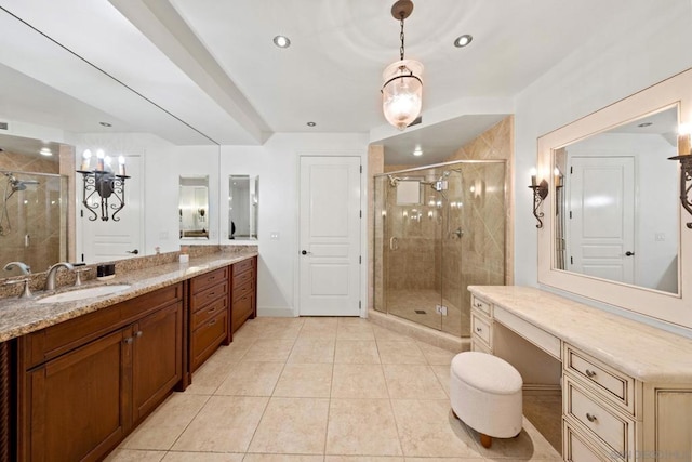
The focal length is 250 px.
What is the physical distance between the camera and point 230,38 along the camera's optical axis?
1735mm

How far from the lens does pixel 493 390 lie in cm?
139

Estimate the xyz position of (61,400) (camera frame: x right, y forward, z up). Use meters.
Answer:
(-1.26, 1.08, -0.75)

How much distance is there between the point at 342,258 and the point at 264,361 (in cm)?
164

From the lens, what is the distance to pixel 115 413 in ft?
4.42

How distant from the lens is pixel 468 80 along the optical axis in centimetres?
223

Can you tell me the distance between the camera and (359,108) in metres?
2.80

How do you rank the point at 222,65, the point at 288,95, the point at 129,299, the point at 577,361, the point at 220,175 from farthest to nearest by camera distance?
the point at 220,175 → the point at 288,95 → the point at 222,65 → the point at 129,299 → the point at 577,361

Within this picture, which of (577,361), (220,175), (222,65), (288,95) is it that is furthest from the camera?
(220,175)

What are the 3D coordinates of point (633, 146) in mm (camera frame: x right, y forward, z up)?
(1739, 1486, 511)

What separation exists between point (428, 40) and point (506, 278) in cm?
229

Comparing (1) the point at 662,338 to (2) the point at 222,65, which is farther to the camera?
(2) the point at 222,65

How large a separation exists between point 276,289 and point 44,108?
2706mm

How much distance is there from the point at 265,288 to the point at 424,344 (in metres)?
2.23

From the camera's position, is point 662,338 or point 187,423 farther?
point 187,423

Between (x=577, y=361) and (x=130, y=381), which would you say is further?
(x=130, y=381)

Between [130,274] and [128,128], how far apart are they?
1.29 metres

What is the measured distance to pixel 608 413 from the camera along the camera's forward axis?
1.05m

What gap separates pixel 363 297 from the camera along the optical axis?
11.5 feet

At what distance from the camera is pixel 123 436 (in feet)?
4.62

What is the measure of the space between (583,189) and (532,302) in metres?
0.89

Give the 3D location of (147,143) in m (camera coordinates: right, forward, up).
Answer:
(-1.96, 2.42, 0.87)

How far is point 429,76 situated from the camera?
2168 millimetres
